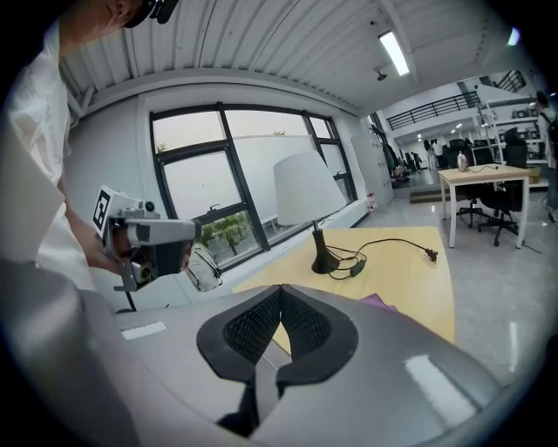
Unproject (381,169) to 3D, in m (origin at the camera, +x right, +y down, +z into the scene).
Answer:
(2.214, -1.112, 2.371)

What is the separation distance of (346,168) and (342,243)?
294.1 centimetres

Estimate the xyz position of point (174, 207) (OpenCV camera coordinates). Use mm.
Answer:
(-1155, -143, 1209)

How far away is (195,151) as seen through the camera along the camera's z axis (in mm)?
1275

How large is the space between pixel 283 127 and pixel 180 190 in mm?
1899

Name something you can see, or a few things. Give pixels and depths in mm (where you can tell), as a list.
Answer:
- lamp (307, 188): 303 mm
- cloth (377, 303)

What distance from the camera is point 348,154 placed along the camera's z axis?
2.70 m

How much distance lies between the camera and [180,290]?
953 millimetres

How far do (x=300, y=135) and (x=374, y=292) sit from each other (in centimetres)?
258.8

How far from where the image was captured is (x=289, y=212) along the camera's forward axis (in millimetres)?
329

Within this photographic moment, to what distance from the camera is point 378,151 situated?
7.897 ft

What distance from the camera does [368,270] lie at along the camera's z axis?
325mm

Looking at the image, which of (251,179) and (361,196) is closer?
(251,179)

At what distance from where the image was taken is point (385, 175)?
8.237 ft

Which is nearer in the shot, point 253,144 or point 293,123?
point 253,144

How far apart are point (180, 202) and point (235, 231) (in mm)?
741

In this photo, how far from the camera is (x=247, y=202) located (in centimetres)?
160.1

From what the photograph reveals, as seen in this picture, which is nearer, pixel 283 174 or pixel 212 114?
pixel 283 174
